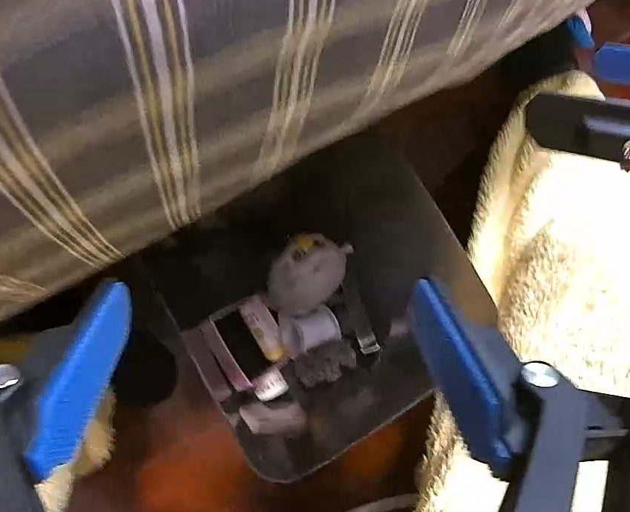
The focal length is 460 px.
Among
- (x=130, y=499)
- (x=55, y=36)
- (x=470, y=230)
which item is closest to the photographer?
(x=55, y=36)

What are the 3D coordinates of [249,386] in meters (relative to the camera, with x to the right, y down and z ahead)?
(-0.059, 0.124, 0.420)

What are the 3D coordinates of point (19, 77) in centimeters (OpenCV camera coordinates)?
(-5.5, -3.1, 6.8)

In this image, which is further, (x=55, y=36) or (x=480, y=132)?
(x=480, y=132)

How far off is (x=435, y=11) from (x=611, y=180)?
14.38 inches

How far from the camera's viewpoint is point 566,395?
7.3 cm

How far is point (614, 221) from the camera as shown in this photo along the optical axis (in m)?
0.354

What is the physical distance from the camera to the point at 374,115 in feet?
0.626

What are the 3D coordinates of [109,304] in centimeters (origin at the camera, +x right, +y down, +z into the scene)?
(-4.9, 1.3, 10.3)

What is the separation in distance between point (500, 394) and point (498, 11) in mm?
155

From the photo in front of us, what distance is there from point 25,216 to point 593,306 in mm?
354

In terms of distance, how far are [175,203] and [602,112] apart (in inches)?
5.69

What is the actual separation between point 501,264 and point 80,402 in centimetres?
38.4

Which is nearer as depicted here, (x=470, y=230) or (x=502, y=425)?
(x=502, y=425)

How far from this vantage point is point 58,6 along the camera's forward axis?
2.42 inches

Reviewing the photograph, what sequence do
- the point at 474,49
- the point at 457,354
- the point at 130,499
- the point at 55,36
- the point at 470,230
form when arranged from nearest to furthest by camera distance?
1. the point at 55,36
2. the point at 457,354
3. the point at 474,49
4. the point at 130,499
5. the point at 470,230

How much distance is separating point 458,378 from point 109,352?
0.256 ft

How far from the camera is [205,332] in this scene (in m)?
0.422

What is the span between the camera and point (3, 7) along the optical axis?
5.5 centimetres

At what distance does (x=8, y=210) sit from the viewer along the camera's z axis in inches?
3.95

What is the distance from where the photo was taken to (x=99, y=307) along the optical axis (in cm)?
9.9

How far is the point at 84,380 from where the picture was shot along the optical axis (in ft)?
0.283

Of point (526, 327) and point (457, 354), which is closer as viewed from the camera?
point (457, 354)
